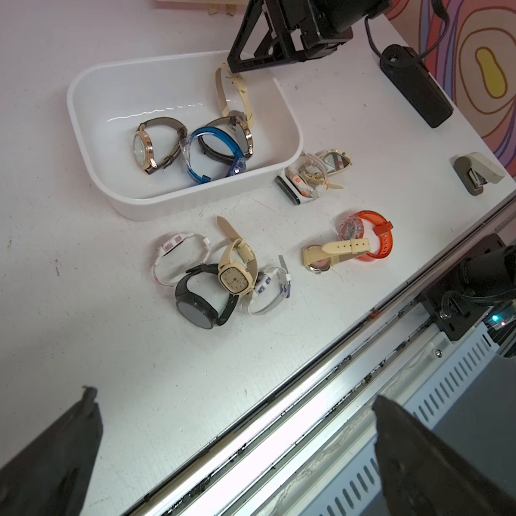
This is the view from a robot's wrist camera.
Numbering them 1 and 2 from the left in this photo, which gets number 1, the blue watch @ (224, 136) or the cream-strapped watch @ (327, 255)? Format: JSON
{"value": "the blue watch"}
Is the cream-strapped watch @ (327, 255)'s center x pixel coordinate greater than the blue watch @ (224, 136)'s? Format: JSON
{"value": "yes"}
